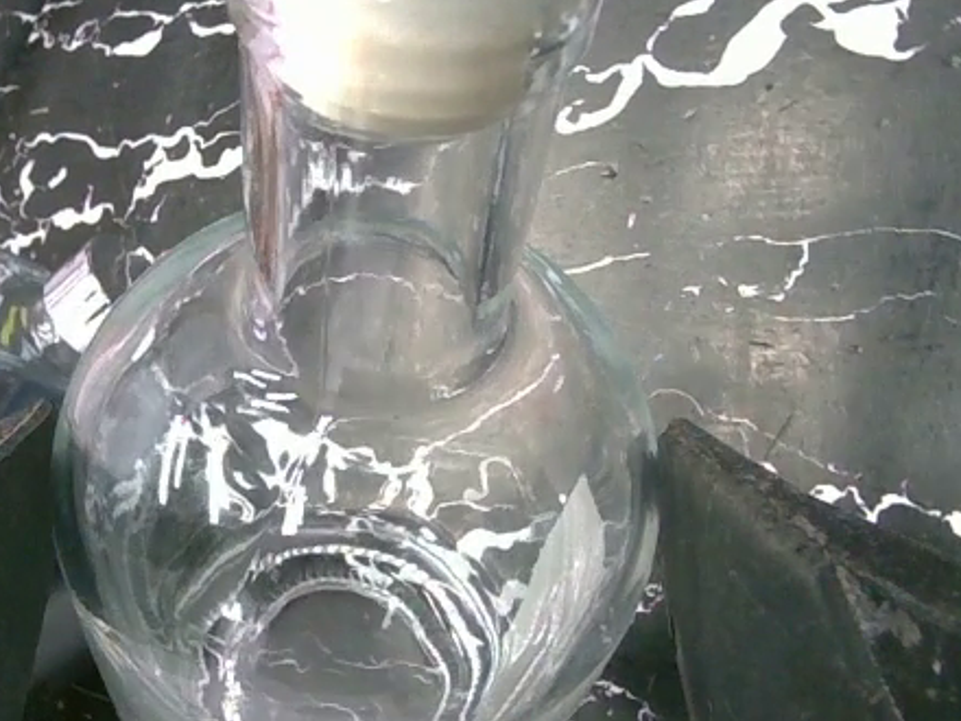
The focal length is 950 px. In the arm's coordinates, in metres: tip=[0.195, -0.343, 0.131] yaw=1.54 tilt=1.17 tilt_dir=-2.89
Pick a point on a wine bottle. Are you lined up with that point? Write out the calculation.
Wine bottle: at (357, 538)
Spot straight below the gripper: (358, 440)
Gap right in the picture ~ 0.023 m
Gap up in the picture ~ -0.014 m
Picture right, in the arm's axes = (cos(yaw), sin(yaw)) = (cos(1.54), sin(1.54)) = (0.031, 1.000)
Picture up, in the arm's axes = (-sin(yaw), cos(yaw)) = (-1.000, 0.031)
Move = gap right * picture right + gap up * picture up = 0.023 * (0.031, 1.000) + (-0.014) * (-1.000, 0.031) = (0.015, 0.023) m
Goal = tip + move = (0.195, -0.343) + (0.015, 0.023) = (0.210, -0.320) m
Length of the move = sqrt(0.015**2 + 0.023**2) = 0.027 m
Lined up (within 0.02 m)? 0.027 >= 0.02, so no
